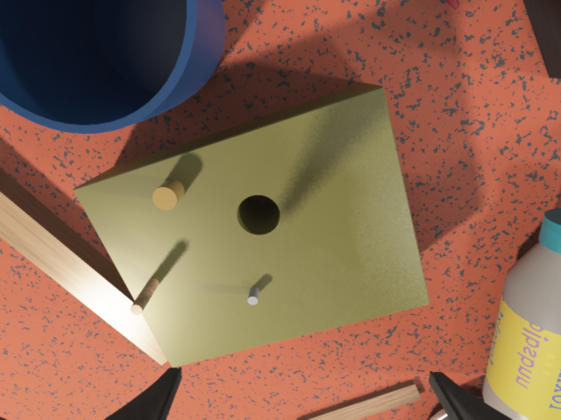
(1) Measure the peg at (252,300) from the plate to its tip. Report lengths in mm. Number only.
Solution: 8
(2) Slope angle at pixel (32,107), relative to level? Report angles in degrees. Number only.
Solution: 89
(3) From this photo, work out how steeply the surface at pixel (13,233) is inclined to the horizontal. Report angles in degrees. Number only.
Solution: 0
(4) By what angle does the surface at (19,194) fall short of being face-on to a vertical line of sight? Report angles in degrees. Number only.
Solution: 90
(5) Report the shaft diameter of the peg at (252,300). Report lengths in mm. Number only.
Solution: 5
